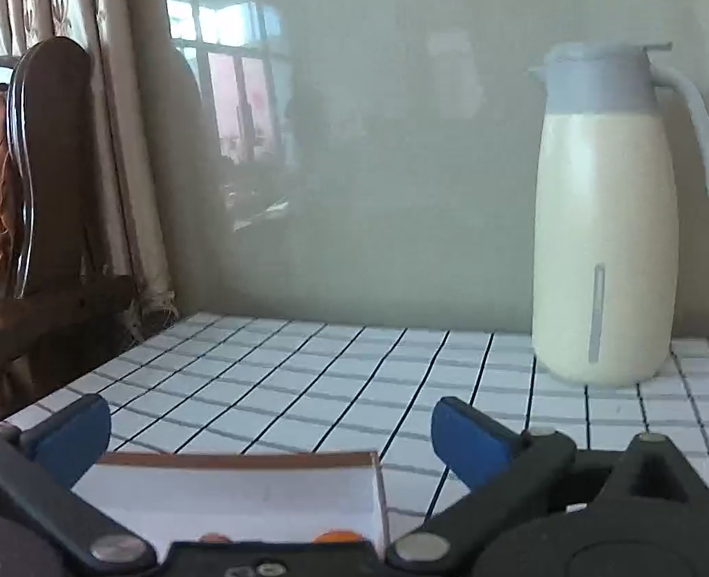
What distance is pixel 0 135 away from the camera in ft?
1.708

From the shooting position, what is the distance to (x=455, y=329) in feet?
1.861

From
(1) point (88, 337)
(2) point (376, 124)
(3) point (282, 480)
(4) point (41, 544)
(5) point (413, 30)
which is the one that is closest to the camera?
(4) point (41, 544)

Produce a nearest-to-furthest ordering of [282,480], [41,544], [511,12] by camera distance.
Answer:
[41,544] → [282,480] → [511,12]

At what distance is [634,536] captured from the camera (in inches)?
2.27

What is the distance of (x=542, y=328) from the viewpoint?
1.381 ft

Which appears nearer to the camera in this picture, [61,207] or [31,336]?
[31,336]

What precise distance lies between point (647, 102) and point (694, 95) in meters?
0.042

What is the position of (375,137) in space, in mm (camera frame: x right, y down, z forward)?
(26, -162, 544)

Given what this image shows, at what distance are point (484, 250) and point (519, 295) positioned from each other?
6.0 centimetres

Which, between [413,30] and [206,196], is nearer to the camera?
[413,30]

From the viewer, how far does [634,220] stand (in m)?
0.346

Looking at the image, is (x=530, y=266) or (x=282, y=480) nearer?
(x=282, y=480)

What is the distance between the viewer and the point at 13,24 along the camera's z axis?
0.582m

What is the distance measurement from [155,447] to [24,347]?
237mm

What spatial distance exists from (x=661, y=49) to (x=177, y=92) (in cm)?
56.7

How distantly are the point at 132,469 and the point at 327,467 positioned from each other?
0.377 feet

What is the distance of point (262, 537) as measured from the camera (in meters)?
0.257

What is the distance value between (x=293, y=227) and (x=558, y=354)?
0.343 meters

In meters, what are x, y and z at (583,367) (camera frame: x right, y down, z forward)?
(0.187, 0.063, 0.386)

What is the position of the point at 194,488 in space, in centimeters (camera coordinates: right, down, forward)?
(-8.8, 11.4, 26.8)

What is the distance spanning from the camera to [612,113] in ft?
1.099

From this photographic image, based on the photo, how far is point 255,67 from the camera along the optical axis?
569 millimetres
